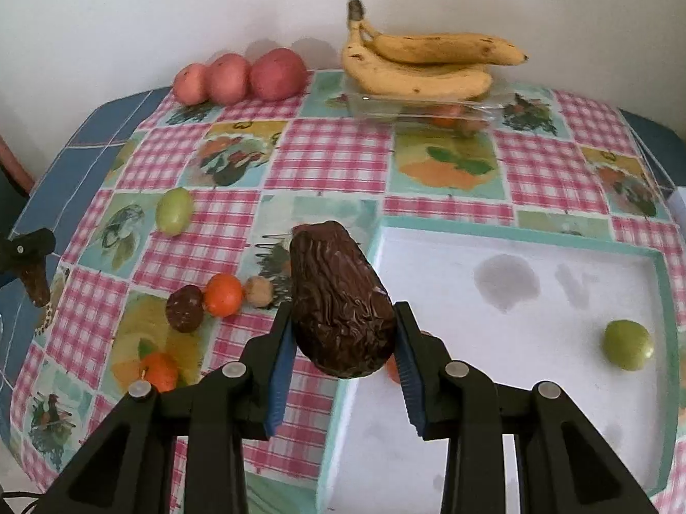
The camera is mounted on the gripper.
Q: Suppose someone pokes the white tray at (523, 365) so it slides right in the picture; does it go toward the centre or away from the centre of the frame? Format: JSON
A: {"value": "away from the centre"}
Q: After exchanging the two side halves of this picture, would the left half contain the part of the white tray at (523, 365)? Format: JSON
A: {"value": "yes"}
